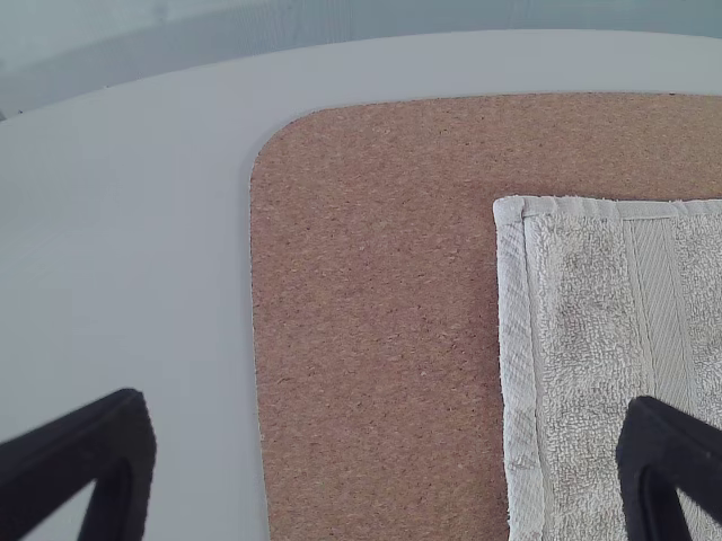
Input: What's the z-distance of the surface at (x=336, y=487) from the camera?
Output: 8.9 inches
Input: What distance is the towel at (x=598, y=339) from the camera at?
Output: 9.5 inches
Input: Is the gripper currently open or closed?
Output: It is open.
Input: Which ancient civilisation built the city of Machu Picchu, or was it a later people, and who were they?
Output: Machu Picchu was built by the Inca in the fifteenth century.
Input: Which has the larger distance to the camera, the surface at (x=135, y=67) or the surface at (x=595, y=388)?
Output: The surface at (x=135, y=67)
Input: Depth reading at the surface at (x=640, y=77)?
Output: 11.6 inches
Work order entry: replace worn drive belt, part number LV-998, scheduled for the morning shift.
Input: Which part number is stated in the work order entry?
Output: LV-998
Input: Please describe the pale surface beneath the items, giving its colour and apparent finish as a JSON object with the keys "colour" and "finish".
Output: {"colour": "white", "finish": "smooth"}
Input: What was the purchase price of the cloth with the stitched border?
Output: The photo cannot show this.
